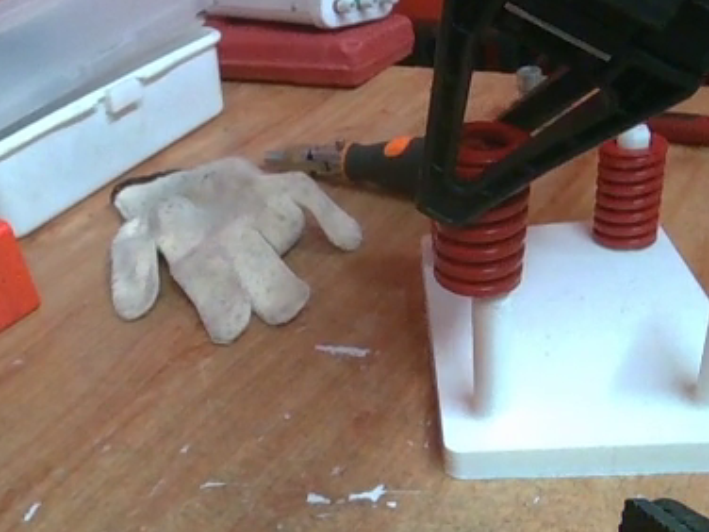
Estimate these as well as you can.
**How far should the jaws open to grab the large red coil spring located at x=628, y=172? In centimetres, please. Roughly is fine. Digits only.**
3

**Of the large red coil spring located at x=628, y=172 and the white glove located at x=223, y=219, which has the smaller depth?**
large red coil spring

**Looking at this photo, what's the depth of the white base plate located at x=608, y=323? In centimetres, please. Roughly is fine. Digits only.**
32

